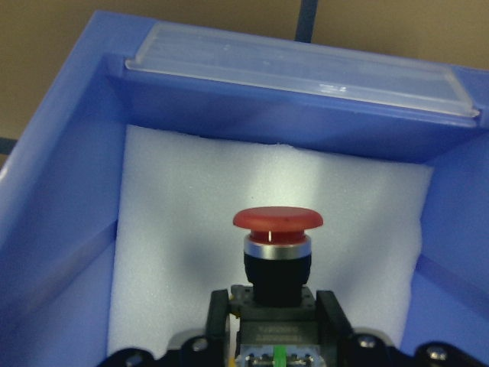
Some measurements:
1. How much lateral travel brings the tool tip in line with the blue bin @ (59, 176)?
7.5 cm to the left
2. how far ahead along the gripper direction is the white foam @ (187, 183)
Around 3.7 cm
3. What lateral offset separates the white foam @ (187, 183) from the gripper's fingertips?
4.4 cm to the left
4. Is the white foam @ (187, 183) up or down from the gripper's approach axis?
Up
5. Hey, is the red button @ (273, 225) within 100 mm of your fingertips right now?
Yes
